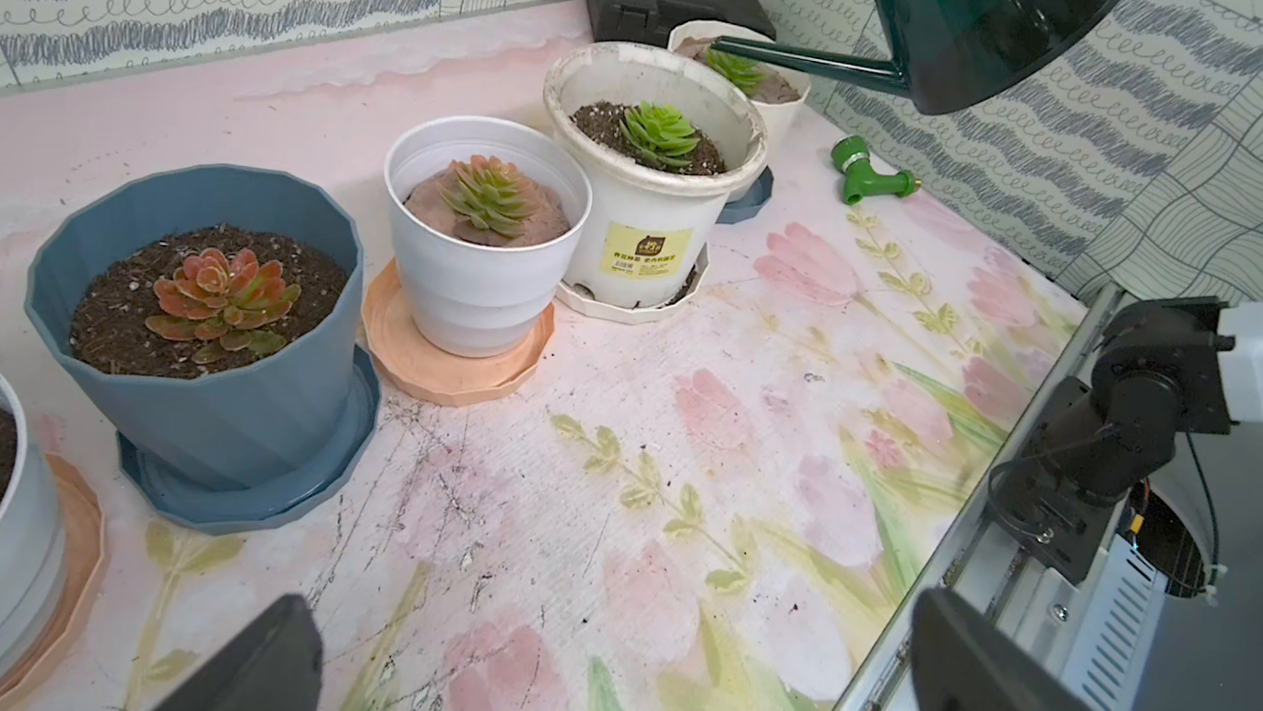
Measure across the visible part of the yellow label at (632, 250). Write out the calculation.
Physical span ≈ 6.1 cm
Endpoints: (604, 248), (684, 255)
Span in pixels = sqrt((684 - 604)^2 + (255 - 248)^2) = 80 px
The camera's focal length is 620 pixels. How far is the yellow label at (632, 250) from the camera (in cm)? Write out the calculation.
Depth = focal length * physical span / span in pixels = 620 * 6.1 / 80 = 47.3 cm
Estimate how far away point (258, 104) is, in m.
0.574
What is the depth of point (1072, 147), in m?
0.692
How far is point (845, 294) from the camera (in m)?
0.591
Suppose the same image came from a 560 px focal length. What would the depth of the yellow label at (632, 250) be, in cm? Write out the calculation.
Depth = focal length * physical span / span in pixels = 560 * 6.1 / 80 = 42.7 cm
